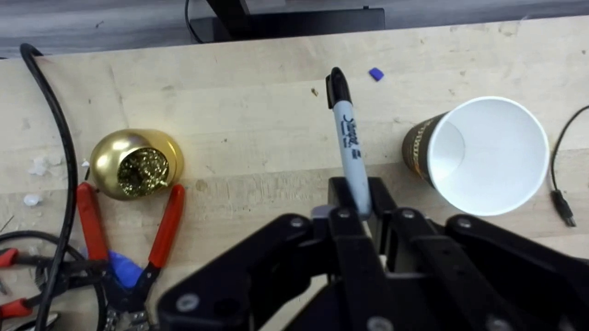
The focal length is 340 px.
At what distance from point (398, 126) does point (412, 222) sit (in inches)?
9.76

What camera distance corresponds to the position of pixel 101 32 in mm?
1129

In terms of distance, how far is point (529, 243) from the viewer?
0.110 meters

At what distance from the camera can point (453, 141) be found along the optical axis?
345mm

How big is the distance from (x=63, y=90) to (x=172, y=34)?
0.889m

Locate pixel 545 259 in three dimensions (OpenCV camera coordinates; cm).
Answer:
(7.5, 2.8, 10.1)

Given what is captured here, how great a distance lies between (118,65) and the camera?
0.344 m

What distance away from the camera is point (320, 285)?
14.49 inches

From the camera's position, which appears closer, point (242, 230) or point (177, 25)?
point (242, 230)

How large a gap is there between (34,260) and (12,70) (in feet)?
0.646

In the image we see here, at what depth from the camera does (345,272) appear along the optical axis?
0.089 meters

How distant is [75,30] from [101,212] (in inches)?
41.73

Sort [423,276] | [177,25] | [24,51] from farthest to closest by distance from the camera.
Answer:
[177,25] → [24,51] → [423,276]

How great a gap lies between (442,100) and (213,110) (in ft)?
0.783

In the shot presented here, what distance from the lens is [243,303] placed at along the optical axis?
0.279ft

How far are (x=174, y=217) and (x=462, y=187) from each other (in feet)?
0.942

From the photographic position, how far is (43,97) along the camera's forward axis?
0.346 meters

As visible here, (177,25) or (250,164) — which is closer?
(250,164)

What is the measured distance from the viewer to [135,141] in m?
0.296

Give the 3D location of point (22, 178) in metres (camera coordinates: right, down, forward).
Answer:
(-0.286, 0.012, 0.352)

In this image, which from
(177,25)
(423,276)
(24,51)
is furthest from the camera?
(177,25)

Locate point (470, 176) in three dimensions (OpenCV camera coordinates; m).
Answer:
(0.169, 0.009, 0.328)

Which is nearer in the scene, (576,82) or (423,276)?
(423,276)
